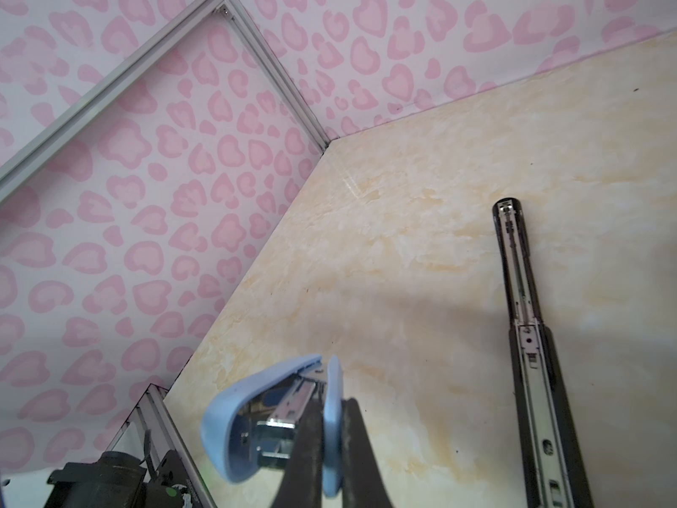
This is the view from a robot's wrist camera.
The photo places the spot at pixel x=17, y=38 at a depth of 17.4 inches.
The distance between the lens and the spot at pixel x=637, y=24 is 15.5 inches.
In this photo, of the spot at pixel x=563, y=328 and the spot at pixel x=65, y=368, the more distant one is the spot at pixel x=65, y=368.
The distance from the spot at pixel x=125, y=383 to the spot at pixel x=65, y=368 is 4.2 inches.
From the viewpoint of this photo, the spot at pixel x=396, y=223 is 17.6 inches away.
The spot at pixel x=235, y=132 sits 27.4 inches from the camera.
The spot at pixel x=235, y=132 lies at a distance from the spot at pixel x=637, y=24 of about 28.3 inches.
